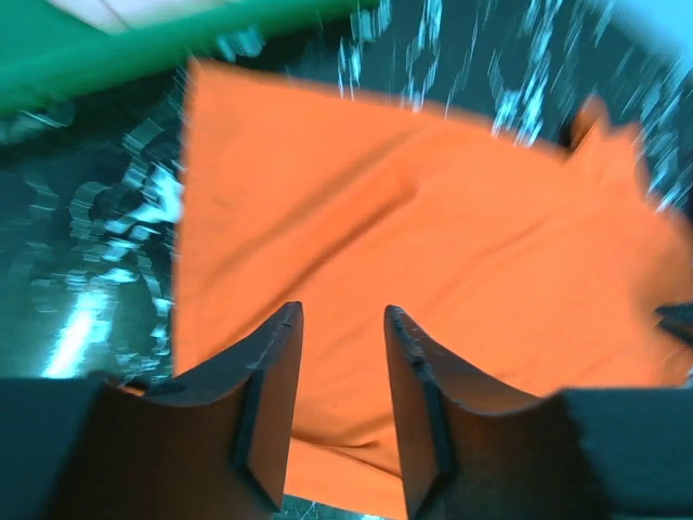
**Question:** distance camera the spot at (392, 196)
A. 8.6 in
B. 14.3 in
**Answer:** B

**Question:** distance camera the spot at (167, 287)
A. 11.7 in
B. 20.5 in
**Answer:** A

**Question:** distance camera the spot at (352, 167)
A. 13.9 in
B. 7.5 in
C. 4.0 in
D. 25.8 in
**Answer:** A

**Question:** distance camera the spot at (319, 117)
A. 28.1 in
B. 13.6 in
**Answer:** B

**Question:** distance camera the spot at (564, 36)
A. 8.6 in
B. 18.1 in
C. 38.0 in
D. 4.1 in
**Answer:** B

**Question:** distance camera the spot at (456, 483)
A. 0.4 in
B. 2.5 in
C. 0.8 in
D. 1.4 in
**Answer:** B

